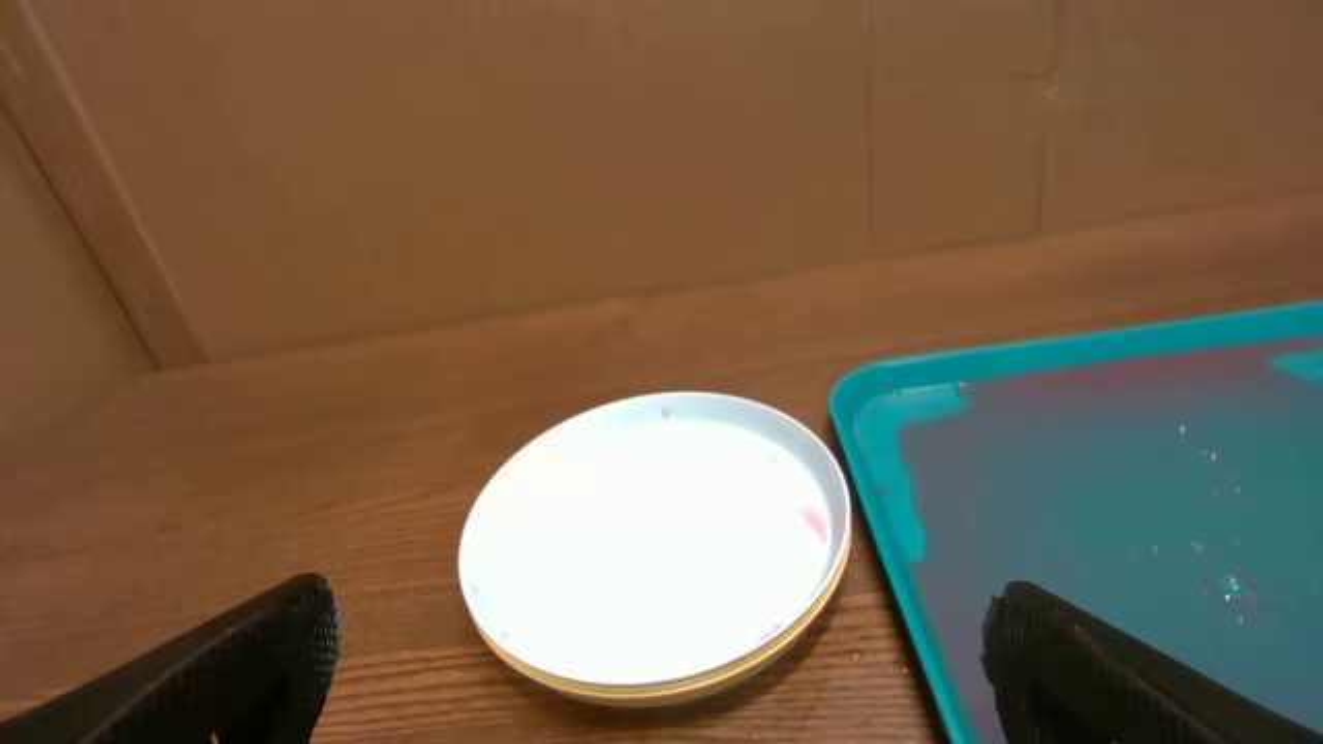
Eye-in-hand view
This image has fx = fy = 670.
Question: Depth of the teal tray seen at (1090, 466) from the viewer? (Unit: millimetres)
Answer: 334 millimetres

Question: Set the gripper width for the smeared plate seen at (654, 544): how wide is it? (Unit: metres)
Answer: 0.180 metres

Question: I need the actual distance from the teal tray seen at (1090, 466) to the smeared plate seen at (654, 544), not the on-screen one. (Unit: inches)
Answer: 8.7 inches

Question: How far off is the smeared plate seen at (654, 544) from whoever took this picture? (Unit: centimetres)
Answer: 33.2 centimetres

